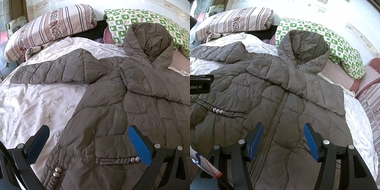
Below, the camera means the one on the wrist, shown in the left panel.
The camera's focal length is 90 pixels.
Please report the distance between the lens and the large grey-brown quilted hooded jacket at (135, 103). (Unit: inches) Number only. 8.5
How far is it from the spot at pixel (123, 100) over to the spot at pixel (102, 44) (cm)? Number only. 42.9
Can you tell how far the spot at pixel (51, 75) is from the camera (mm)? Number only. 292
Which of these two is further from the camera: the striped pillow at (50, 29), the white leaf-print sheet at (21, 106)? striped pillow
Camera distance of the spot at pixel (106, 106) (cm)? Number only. 21.0
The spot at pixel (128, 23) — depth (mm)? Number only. 393
